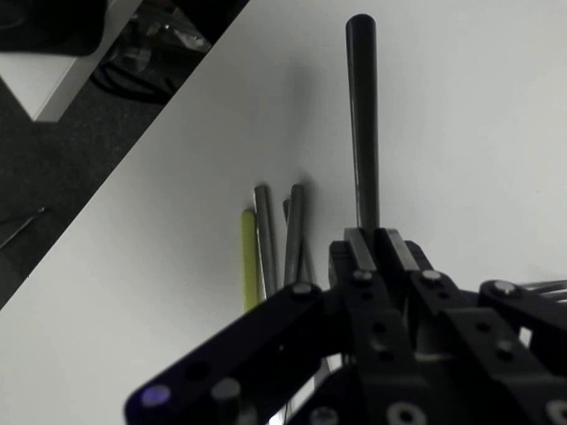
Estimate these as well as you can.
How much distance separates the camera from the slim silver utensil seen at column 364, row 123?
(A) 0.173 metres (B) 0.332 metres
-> A
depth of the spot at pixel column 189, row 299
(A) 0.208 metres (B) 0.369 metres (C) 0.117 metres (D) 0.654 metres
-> B
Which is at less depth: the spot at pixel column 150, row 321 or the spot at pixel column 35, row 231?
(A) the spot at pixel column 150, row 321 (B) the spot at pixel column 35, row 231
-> A
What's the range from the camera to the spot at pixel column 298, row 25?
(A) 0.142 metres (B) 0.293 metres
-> B
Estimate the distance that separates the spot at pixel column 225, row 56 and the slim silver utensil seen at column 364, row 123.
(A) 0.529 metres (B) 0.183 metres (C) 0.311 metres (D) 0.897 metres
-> B
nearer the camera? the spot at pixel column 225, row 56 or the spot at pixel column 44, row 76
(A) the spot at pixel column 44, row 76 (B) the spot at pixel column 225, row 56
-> B
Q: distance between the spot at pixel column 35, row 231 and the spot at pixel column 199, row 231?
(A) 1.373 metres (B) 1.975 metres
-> A
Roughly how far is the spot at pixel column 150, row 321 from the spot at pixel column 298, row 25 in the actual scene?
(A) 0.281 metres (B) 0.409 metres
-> A
